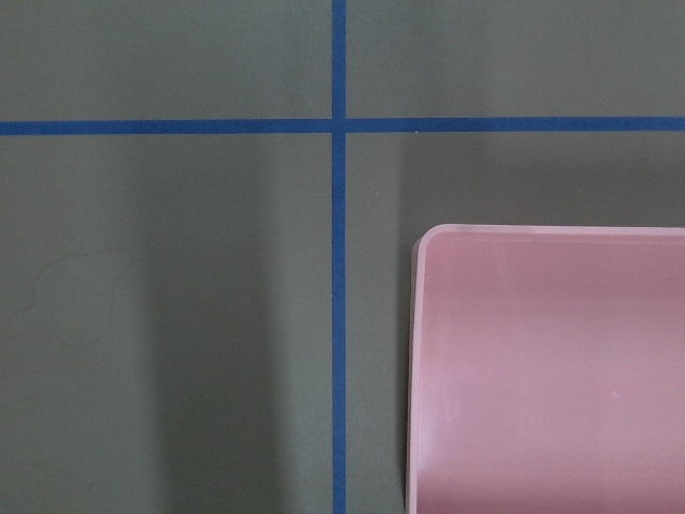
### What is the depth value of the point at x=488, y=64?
0.355 meters

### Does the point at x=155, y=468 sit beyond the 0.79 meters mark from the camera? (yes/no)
no

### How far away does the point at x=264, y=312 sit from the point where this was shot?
0.371 meters

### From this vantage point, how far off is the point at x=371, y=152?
0.361 meters

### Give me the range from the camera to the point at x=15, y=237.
0.369 meters

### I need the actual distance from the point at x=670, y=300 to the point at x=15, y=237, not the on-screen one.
0.487 meters

